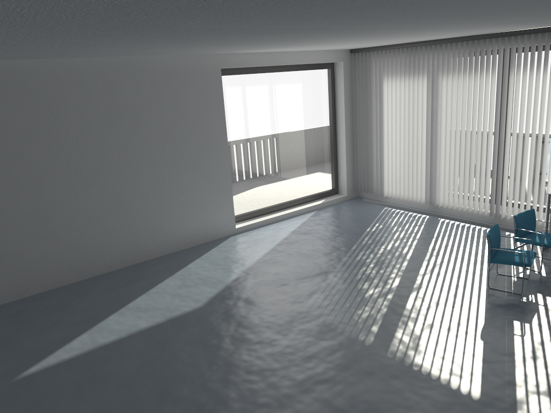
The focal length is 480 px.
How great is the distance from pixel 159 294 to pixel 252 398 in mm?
2688

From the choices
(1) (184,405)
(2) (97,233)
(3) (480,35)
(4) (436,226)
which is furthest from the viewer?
(4) (436,226)

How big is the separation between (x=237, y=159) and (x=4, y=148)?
3.95m

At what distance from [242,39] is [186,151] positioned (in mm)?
2935

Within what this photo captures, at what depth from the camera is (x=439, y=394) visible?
4165 mm

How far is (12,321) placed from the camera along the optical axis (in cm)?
606

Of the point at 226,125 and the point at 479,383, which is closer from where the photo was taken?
the point at 479,383

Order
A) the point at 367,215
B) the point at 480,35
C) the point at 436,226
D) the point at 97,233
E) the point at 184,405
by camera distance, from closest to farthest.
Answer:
the point at 184,405 → the point at 97,233 → the point at 480,35 → the point at 436,226 → the point at 367,215

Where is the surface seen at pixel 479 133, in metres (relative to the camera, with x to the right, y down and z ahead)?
(3.50, -1.25, 8.20)

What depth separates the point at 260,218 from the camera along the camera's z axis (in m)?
9.35

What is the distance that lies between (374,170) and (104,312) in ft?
20.6

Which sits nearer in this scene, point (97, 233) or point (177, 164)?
point (97, 233)

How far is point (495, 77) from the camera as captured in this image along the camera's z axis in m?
7.84

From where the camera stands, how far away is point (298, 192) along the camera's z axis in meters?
10.1

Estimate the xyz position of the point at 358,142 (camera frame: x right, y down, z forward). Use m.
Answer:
(1.78, -1.38, 10.30)

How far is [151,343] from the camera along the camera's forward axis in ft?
17.5

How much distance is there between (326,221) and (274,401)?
531cm

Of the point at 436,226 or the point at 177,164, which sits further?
the point at 436,226

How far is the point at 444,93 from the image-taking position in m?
8.56

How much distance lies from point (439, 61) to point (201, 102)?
4.26 metres

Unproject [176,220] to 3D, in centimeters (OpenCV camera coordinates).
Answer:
(-167, 24, 805)

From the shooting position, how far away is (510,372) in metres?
4.39

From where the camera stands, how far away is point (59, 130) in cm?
667
